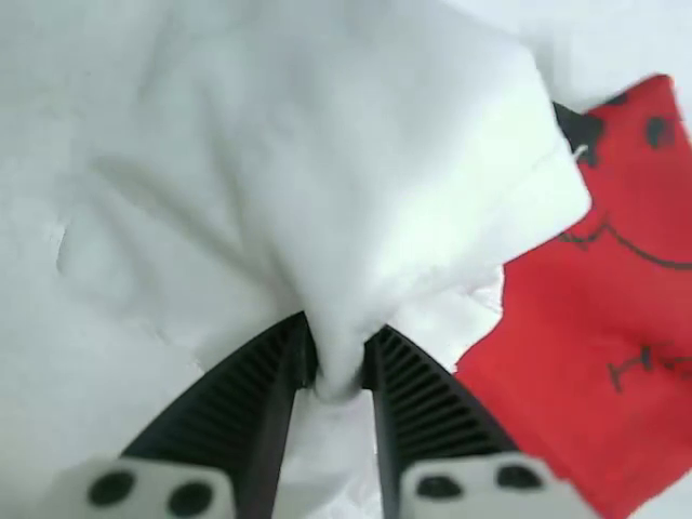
Which is nearest the camera out of the red shirt at (585, 334) and the surface at (395, 76)?
=> the surface at (395, 76)
Estimate the distance between the camera and the surface at (28, 404).
=> ~23.8cm
Distance of the red shirt at (585, 334) relative to the surface at (61, 385)?
=> ~23.4cm
What is the true 3D distance from the surface at (393, 406) to the surface at (361, 70)?
=> ~9.0cm
